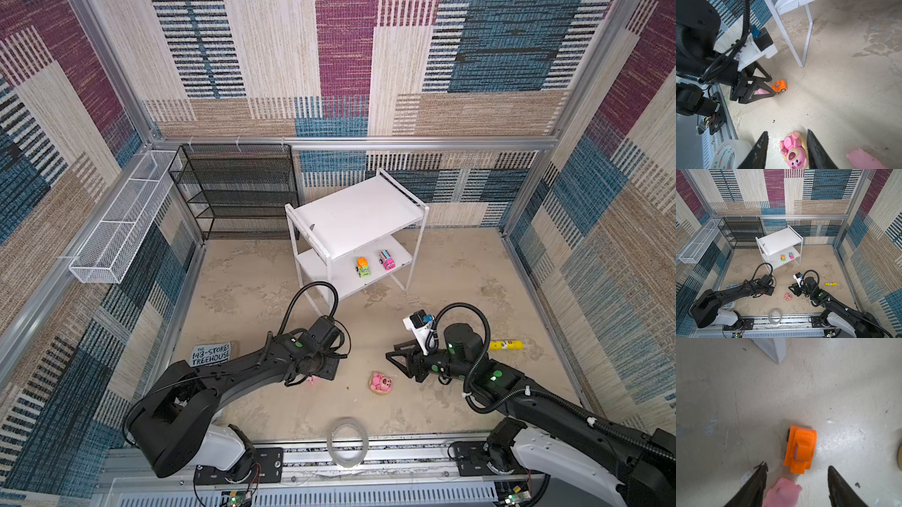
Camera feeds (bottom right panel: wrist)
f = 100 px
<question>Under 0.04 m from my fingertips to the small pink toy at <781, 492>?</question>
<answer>Yes</answer>
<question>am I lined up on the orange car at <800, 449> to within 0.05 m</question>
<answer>Yes</answer>
